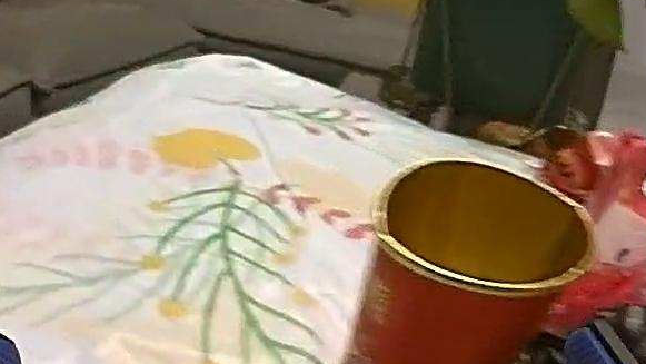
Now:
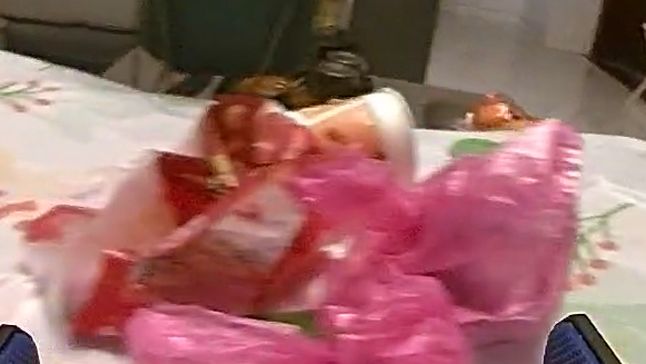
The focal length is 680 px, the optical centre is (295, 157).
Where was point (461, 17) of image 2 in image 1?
[624, 73]
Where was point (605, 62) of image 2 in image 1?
out of view
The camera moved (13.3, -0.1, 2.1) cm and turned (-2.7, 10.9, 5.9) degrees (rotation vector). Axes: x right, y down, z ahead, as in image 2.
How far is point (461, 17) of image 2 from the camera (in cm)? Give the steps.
In image 1: (624, 73)
Lens distortion: too large to triangulate
Estimated depth ≈ 459.0 cm
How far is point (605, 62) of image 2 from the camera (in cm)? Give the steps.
In image 1: out of view, so can't triangulate
Estimated depth ≈ 395.3 cm
